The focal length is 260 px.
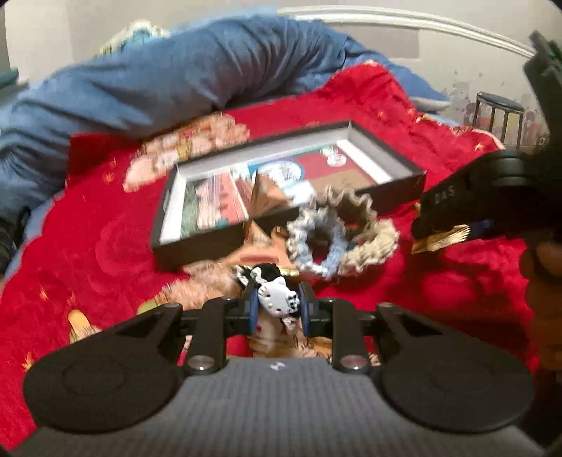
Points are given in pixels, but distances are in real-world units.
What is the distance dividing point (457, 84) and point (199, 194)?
1552 millimetres

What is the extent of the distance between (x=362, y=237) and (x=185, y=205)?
253 millimetres

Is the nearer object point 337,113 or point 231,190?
point 231,190

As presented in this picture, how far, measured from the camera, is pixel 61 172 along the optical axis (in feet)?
1.721

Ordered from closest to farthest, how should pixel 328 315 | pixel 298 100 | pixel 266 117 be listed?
pixel 328 315 → pixel 266 117 → pixel 298 100

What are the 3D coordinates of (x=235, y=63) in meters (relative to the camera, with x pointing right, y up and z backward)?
(-0.119, 0.443, -0.623)

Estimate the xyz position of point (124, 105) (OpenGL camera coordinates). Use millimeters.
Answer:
(-404, 310, -552)

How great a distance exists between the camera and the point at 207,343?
69mm

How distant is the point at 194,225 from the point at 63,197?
1.499 ft

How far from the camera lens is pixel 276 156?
16.91 inches

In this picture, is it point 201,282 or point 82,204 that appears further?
point 82,204

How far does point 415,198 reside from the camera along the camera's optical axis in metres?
0.286

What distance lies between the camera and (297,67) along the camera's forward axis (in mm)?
738

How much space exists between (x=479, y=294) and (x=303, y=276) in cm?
16.8

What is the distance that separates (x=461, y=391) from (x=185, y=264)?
27.5 centimetres

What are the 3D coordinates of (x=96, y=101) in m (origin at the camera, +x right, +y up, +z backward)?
(-0.470, 0.316, -0.499)

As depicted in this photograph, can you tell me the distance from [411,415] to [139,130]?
29.90 inches

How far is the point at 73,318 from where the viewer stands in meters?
0.226

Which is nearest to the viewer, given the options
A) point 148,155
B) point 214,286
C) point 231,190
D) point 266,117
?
point 214,286

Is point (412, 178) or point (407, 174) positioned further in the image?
point (407, 174)

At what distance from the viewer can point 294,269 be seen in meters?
0.211

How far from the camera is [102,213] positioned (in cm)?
39.2

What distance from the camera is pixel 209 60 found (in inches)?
22.81
